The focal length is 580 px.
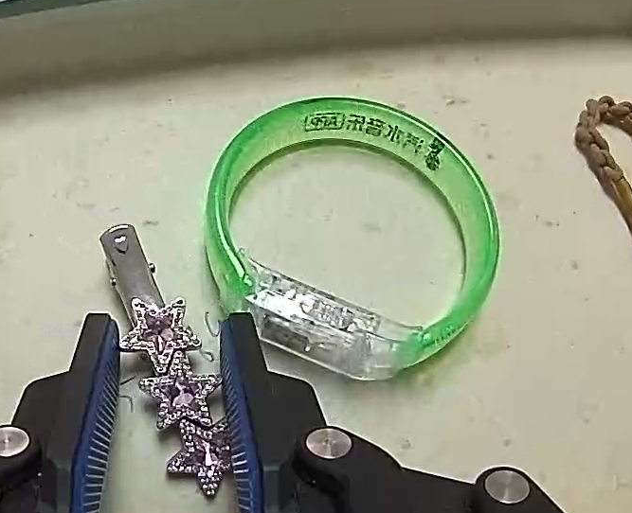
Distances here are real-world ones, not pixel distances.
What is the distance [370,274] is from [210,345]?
44mm

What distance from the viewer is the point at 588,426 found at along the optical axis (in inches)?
5.55

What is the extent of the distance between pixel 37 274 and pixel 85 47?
0.07m

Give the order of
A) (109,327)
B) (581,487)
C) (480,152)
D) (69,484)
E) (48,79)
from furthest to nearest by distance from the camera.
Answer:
(480,152), (48,79), (581,487), (109,327), (69,484)

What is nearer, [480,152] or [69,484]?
[69,484]

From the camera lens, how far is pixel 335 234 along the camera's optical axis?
0.502 feet

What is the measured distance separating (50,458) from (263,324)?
6.6 centimetres

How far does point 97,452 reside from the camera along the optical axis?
8.5 centimetres

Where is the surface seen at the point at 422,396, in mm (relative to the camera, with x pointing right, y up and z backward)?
(26, -33, -137)

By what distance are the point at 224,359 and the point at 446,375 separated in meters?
0.06

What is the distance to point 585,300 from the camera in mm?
158

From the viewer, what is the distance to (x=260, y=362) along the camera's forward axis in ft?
0.34

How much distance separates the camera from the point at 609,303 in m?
0.16

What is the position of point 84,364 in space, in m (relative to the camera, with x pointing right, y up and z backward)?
(-0.039, -0.019, -0.094)

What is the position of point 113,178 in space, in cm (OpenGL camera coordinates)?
(-5.4, 2.1, -15.0)

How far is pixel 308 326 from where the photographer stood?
13.1 centimetres

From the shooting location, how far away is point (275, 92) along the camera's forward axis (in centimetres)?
17.2

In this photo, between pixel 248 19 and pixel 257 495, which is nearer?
pixel 257 495

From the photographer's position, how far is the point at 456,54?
0.20m

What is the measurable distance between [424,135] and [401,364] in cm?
6.5

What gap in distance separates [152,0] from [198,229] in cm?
6.7

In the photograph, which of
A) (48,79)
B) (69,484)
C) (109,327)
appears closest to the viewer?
(69,484)

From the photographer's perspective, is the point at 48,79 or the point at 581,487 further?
the point at 48,79
